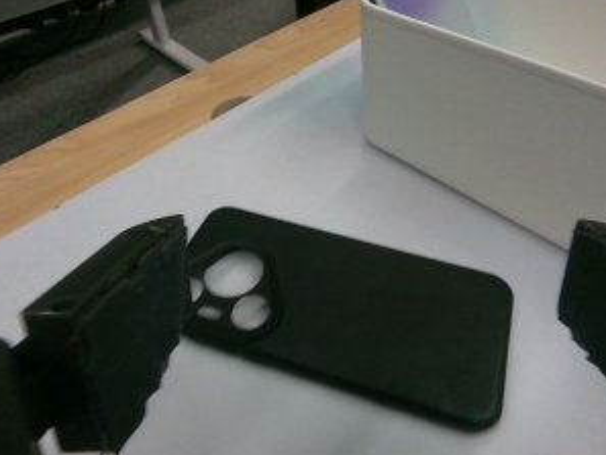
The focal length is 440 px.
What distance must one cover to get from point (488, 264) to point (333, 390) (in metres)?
0.105

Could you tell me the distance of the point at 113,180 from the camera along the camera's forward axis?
0.282 meters

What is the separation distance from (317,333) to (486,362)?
0.073 meters

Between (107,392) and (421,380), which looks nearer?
(107,392)

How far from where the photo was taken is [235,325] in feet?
0.653

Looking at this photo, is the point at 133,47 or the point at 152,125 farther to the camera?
the point at 133,47

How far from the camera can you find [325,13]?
1.537 ft

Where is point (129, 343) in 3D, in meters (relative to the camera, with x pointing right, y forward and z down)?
(-0.027, 0.072, 0.019)

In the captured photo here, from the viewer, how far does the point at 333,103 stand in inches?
12.84

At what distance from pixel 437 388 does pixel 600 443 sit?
0.067 m

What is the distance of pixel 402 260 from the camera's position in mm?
218

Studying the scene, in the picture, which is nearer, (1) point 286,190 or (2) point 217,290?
(2) point 217,290

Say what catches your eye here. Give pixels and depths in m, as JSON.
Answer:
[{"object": "black phone case", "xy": [351, 325], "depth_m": 0.196}]

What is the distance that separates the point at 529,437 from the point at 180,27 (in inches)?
74.82

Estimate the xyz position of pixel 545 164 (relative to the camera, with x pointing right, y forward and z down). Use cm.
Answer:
(11.5, 20.1, -3.0)

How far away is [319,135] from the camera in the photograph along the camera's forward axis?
30.1cm

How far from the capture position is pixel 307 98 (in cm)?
33.2

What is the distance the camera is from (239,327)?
198 millimetres
